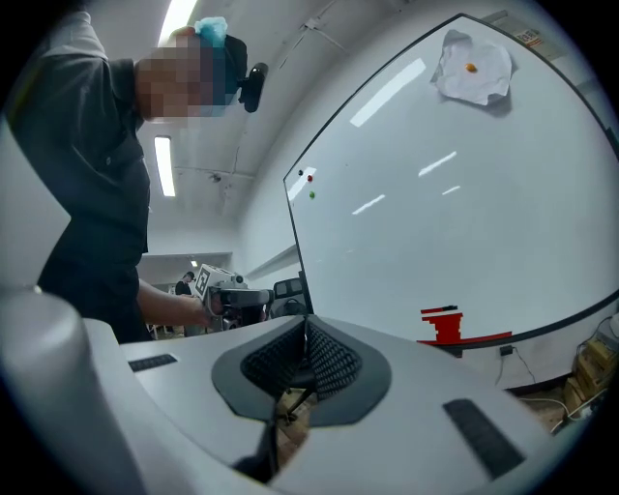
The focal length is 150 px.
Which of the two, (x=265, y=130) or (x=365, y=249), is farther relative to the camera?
(x=265, y=130)

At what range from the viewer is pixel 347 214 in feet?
1.634

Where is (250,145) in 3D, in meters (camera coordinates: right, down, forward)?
(-0.834, -1.428, 1.746)

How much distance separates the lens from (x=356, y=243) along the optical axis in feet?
1.566

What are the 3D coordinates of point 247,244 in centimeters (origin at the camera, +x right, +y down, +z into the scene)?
(-129.2, -4.5, 286.5)

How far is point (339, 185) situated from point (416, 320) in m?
0.505

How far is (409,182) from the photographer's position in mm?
324

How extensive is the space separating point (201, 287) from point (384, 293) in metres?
0.473

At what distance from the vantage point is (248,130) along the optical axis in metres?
1.508

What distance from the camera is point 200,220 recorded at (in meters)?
2.891

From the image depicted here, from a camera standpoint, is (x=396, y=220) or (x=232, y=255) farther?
(x=232, y=255)

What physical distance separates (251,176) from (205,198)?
1.152 meters

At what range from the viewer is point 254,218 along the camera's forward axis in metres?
2.454

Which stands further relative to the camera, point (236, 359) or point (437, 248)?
point (437, 248)

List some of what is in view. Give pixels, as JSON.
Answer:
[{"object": "white cloth", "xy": [475, 67]}]

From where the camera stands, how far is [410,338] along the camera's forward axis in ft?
1.075

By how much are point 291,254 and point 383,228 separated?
147.1cm

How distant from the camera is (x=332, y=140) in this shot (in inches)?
20.60
